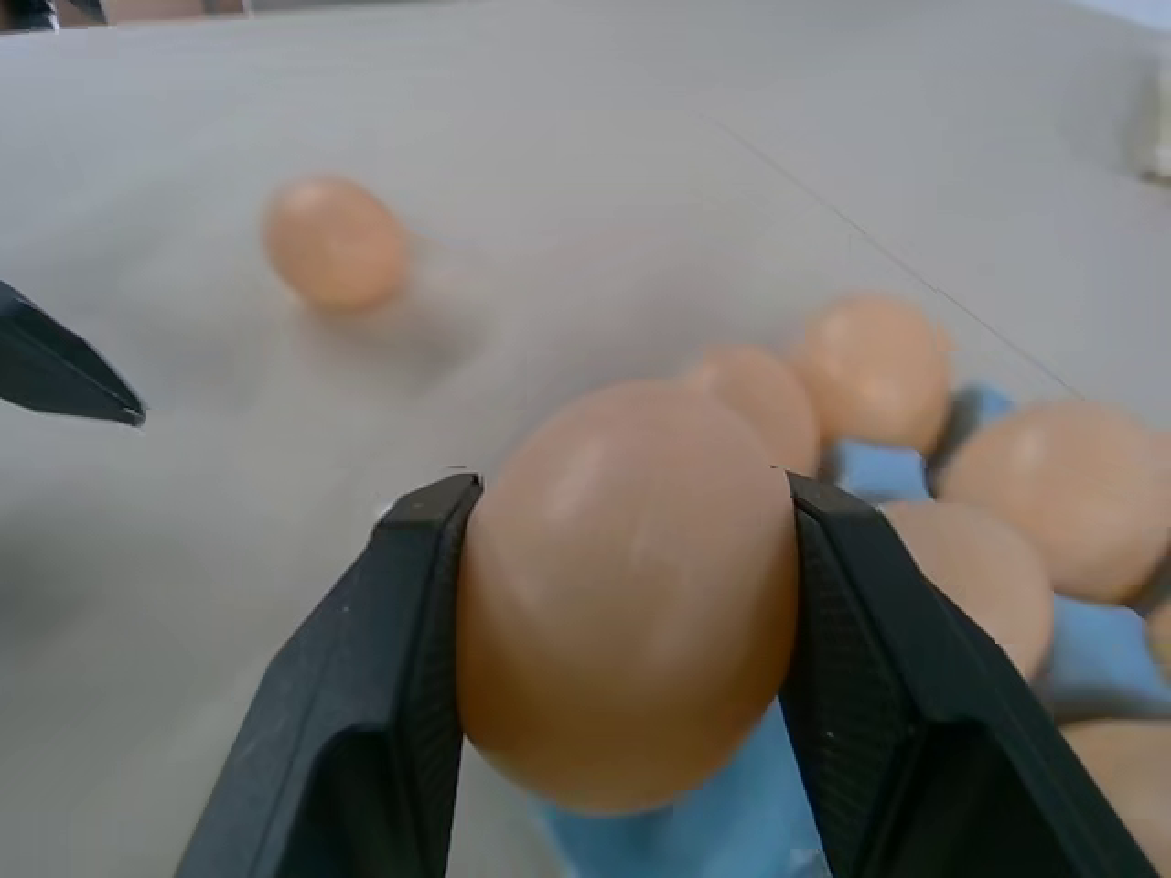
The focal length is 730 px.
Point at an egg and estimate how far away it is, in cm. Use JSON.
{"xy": [628, 604], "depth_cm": 7.1}
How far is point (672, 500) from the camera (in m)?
0.076
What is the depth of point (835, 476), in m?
0.172
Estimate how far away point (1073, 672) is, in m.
0.135
